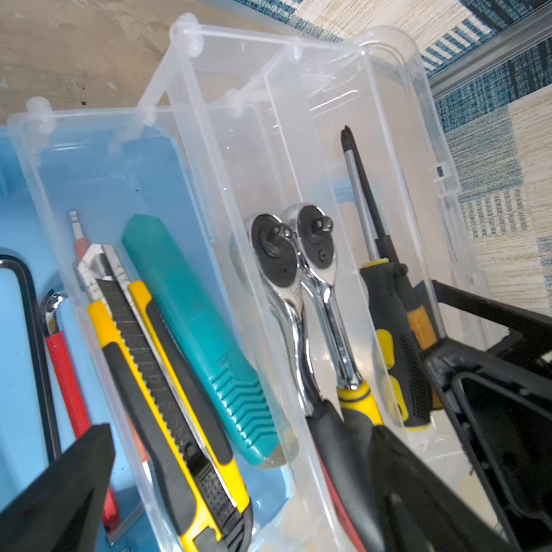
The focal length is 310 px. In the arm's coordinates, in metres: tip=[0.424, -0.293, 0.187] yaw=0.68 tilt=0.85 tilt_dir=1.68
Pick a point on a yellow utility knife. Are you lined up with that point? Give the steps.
Yellow utility knife: pixel (158, 382)
Spot straight below the gripper: (167, 410)
Offset right in the image: about -0.005 m
Offset up in the image: about 0.012 m
Image right, in the arm's axes = (cos(yaw), sin(yaw)) = (cos(0.68), sin(0.68)) = (0.778, 0.629)
Image up, in the arm's axes = (-sin(yaw), cos(yaw)) = (-0.629, 0.778)
Move = offset right * image right + offset up * image up = -0.005 * (0.778, 0.629) + 0.012 * (-0.629, 0.778) = (-0.011, 0.006) m
Goal = tip + move = (0.424, -0.293) + (-0.011, 0.006) = (0.413, -0.287) m
Distance to move = sqrt((-0.011)^2 + 0.006^2) = 0.013 m
Lined up (within 0.02 m)? 0.013 < 0.02, so yes
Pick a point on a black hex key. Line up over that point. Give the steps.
Black hex key: pixel (24, 295)
Spot straight below the gripper: (167, 410)
Offset right in the image: about -0.065 m
Offset up in the image: about 0.058 m
Image right, in the arm's axes = (cos(yaw), sin(yaw)) = (cos(0.68), sin(0.68)) = (0.778, 0.629)
Image up, in the arm's axes = (-sin(yaw), cos(yaw)) = (-0.629, 0.778)
Move = offset right * image right + offset up * image up = -0.065 * (0.778, 0.629) + 0.058 * (-0.629, 0.778) = (-0.087, 0.004) m
Goal = tip + move = (0.424, -0.293) + (-0.087, 0.004) = (0.337, -0.289) m
Distance to move = sqrt((-0.087)^2 + 0.004^2) = 0.087 m
Already lined up (within 0.02 m)? 0.087 >= 0.02, so no
